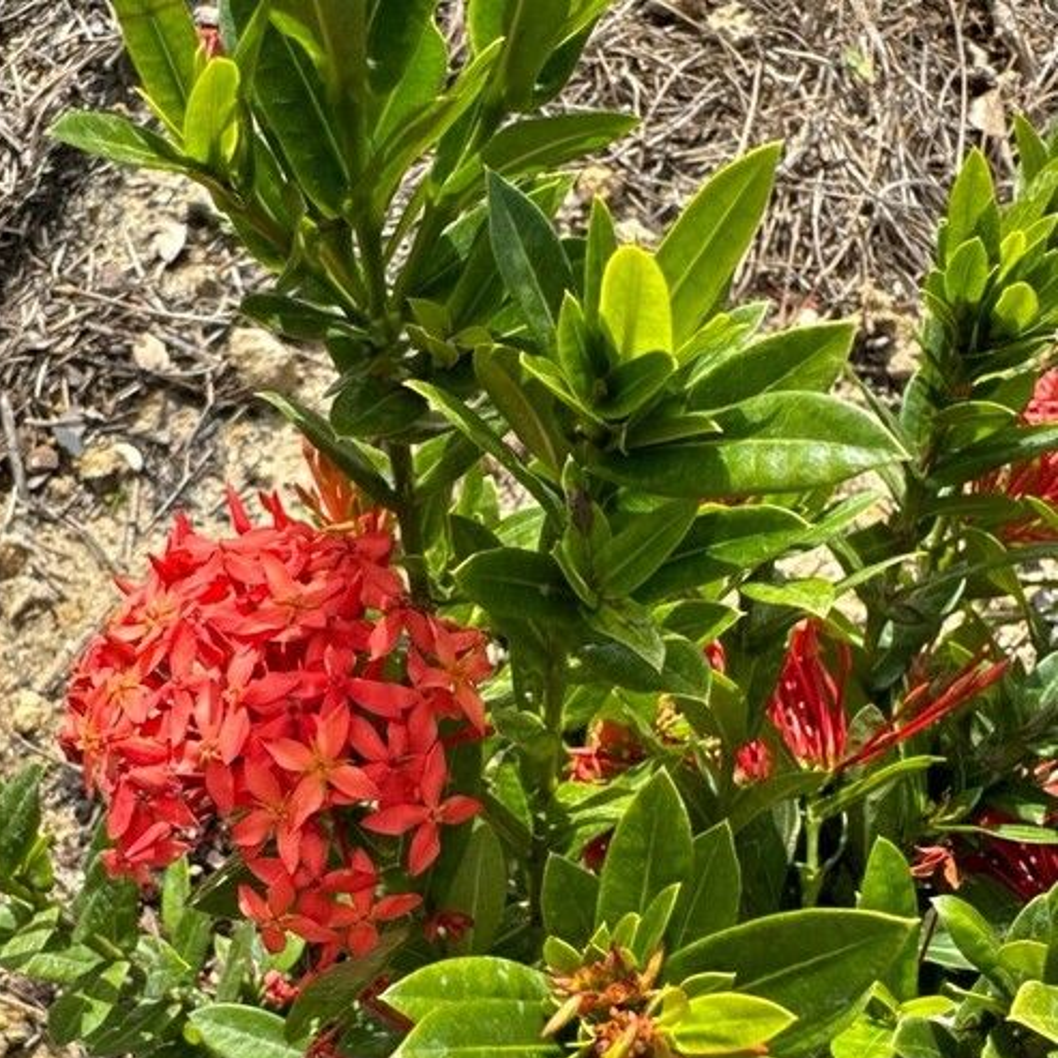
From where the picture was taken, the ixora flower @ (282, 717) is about 50.9 centimetres away.
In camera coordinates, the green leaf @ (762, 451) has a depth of 46.1 centimetres.
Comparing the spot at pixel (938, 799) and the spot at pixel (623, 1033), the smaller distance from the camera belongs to the spot at pixel (623, 1033).
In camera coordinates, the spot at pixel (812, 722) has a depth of 63.9 centimetres.
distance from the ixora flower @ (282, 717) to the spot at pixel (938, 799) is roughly 25.5 centimetres
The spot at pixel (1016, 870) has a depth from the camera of 68.0 centimetres.
